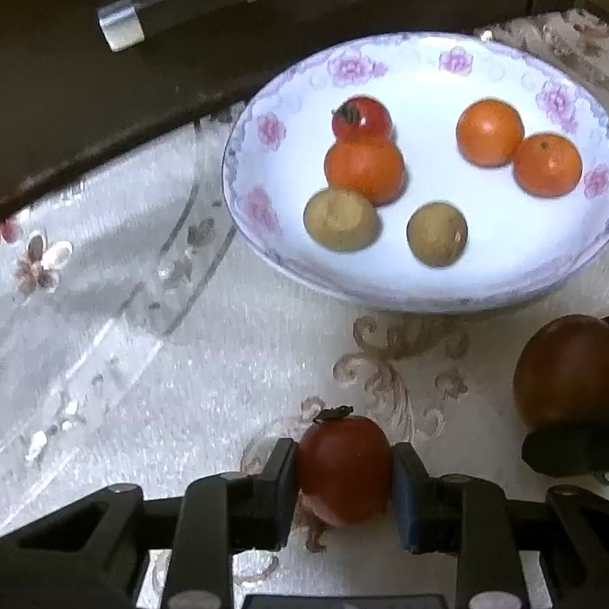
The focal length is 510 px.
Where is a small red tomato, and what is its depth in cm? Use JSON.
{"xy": [344, 467], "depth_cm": 14.2}
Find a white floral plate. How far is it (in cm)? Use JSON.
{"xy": [522, 241], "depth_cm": 20.9}
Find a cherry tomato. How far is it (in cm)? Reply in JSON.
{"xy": [361, 119], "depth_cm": 22.2}
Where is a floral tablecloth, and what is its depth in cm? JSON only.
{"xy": [99, 338], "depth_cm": 21.6}
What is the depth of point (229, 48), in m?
0.25
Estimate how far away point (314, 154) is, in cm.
24.6
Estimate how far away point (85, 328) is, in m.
0.22
